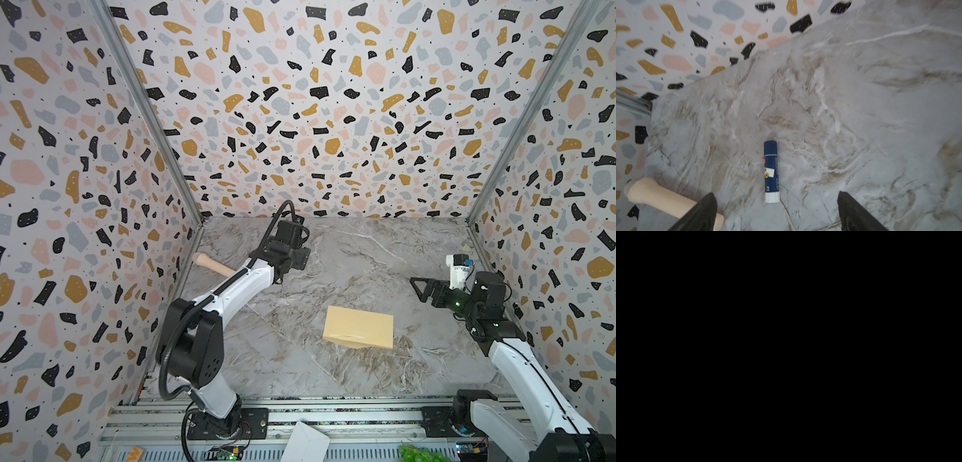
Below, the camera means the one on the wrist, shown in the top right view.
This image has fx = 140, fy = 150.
<question>I need to center on the pale wooden peg at column 666, row 196. Shift left or right? Tell me briefly.</question>
<answer>Should be left.</answer>
<question>How much does the wrist need to advance for the fingertips to be even with the pale wooden peg at column 666, row 196? Tell me briefly.</question>
<answer>Roughly 0.131 m ahead of the tips.</answer>
<question>Is the blue glue stick at column 770, row 171 positioned less than 0.3 m from the arm's fingertips?</question>
<answer>yes</answer>
